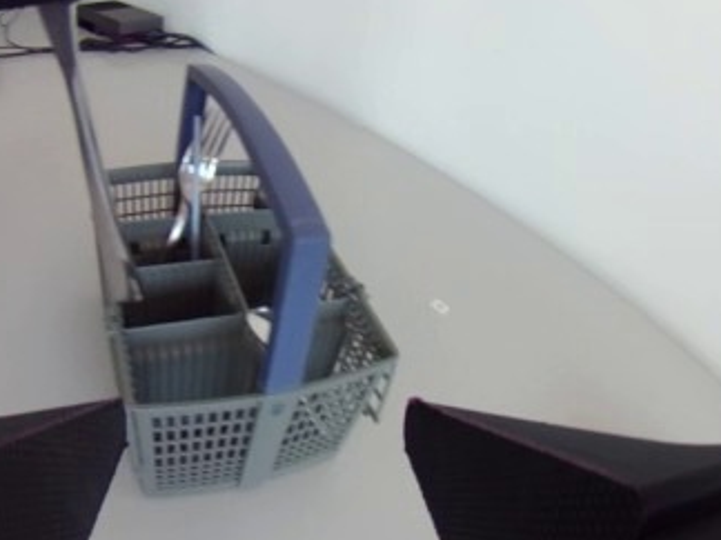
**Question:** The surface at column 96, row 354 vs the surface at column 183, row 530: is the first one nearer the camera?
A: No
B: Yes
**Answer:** A

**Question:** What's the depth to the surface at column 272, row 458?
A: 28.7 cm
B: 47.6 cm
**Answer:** A

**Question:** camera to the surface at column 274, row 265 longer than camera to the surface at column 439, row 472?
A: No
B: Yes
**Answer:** B

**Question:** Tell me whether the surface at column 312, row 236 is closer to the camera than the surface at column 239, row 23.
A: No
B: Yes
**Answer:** B

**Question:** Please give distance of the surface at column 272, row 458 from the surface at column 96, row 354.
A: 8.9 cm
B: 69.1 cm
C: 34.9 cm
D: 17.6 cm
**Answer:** D

